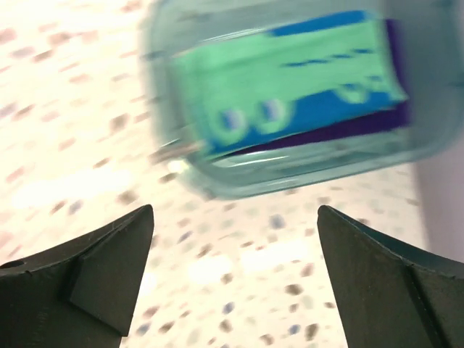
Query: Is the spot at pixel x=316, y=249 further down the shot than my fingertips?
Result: yes
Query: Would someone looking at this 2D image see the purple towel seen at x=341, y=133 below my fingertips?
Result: no
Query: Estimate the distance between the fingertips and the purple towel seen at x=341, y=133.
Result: 28.3 cm
